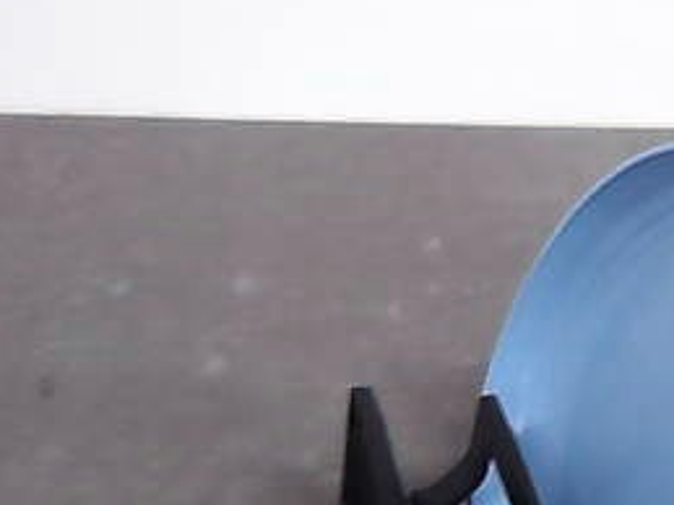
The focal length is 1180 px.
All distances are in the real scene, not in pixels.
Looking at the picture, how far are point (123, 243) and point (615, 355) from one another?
1.066ft

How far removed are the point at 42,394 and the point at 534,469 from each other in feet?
0.778

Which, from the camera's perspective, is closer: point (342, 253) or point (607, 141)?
point (342, 253)

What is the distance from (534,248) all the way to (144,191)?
0.234 m

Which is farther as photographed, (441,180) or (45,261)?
(441,180)

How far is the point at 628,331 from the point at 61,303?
0.311 metres

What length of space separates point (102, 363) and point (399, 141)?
291 millimetres

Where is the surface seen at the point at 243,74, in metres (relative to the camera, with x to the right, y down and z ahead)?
(-0.059, -0.114, 0.796)

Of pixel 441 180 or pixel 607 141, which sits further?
pixel 607 141

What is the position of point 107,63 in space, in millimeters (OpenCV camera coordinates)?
(-142, -117, 785)

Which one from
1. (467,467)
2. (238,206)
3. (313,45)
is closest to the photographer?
(467,467)

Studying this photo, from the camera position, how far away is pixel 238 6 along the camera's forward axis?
77.3cm

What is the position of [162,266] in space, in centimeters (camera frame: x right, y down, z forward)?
(-9.4, 0.9, 65.8)

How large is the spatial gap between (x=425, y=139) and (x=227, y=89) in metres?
0.133

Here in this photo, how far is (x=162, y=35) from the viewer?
30.65 inches

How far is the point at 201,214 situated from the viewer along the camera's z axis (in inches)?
27.78

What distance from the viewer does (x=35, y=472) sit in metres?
0.519

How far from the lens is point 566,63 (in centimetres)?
81.5

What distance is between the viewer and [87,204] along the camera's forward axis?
71.1cm

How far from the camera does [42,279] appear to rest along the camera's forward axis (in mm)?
643

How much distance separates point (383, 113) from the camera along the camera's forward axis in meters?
0.821

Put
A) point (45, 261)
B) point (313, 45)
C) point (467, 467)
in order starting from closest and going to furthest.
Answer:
1. point (467, 467)
2. point (45, 261)
3. point (313, 45)

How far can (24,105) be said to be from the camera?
79.6 centimetres
